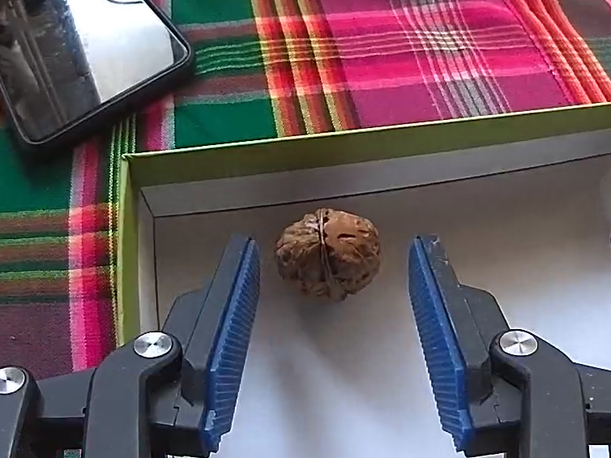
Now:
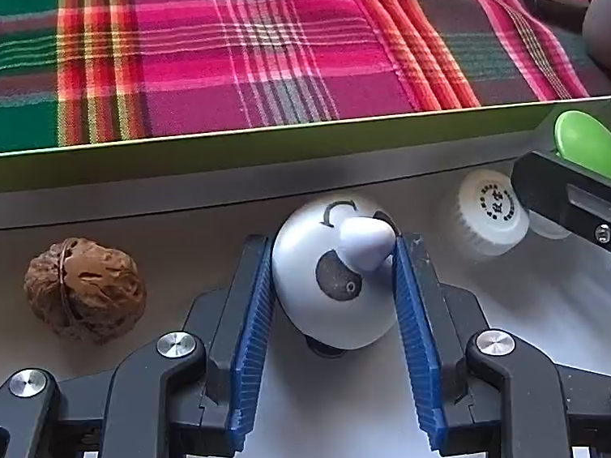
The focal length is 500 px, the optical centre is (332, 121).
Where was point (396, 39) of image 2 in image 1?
[549, 43]
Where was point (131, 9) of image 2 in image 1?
[323, 18]
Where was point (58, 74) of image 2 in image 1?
[267, 75]
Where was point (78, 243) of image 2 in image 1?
[330, 212]
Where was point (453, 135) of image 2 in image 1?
[606, 124]
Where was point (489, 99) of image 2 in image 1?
out of view
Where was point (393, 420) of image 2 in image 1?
hidden
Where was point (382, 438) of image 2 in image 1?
hidden
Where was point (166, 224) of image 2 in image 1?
[383, 200]
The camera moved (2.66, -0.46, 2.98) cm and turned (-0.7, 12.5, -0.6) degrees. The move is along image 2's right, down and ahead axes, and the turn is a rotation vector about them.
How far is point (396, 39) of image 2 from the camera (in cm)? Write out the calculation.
Same point in image 1: (549, 43)
Lens distortion: too large to triangulate
Estimated depth ≈ 20.7 cm
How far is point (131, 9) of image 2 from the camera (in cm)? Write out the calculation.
Same point in image 1: (323, 18)
Lens distortion: too large to triangulate
Estimated depth ≈ 17.5 cm
